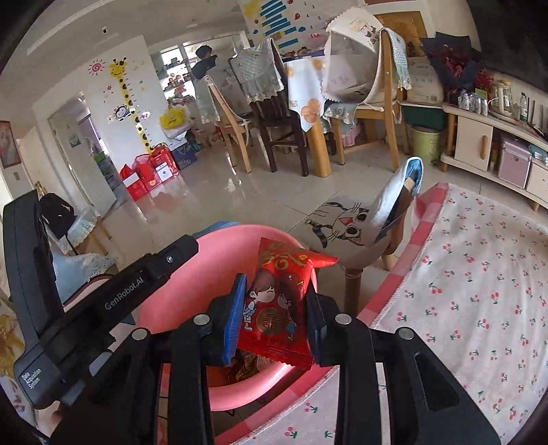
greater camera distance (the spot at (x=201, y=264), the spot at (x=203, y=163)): spot at (x=203, y=163)
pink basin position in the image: (x=178, y=291)
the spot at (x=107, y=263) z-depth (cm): 58.0
